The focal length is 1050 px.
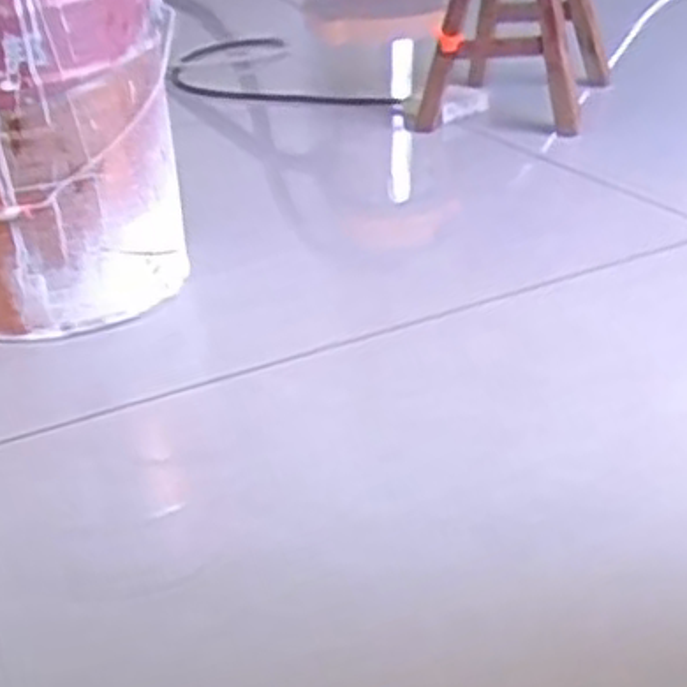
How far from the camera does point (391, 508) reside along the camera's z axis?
2.418 feet

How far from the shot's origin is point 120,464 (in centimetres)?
81.0

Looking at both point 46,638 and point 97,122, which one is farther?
point 97,122

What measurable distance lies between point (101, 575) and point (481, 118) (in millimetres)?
1089

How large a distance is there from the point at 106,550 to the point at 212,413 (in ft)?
0.585

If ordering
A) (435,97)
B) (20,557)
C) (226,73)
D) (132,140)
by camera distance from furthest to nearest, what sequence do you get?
(226,73) → (435,97) → (132,140) → (20,557)

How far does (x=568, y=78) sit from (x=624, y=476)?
850 millimetres

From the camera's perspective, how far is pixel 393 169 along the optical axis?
2.856 meters

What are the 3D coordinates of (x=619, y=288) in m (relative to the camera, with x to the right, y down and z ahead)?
(0.261, -0.052, 1.026)

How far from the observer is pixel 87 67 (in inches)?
36.15

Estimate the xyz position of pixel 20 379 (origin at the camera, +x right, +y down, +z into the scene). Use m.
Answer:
(-0.304, 0.034, 0.964)

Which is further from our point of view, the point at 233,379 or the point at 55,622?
the point at 233,379

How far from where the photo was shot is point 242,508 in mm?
749

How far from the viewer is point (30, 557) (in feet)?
2.326

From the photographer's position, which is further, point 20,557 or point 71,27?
point 71,27

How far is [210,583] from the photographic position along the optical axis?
673mm

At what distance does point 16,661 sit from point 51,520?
0.153 m

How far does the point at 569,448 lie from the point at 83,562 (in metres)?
0.358

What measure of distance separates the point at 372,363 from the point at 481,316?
0.433 feet

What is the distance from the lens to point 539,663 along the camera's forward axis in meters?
0.579

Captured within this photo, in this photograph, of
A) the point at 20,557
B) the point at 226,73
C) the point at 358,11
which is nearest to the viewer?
the point at 20,557

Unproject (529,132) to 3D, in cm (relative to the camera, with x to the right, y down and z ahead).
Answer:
(27.9, -31.7, 163.6)

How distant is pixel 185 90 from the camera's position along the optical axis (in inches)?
73.54
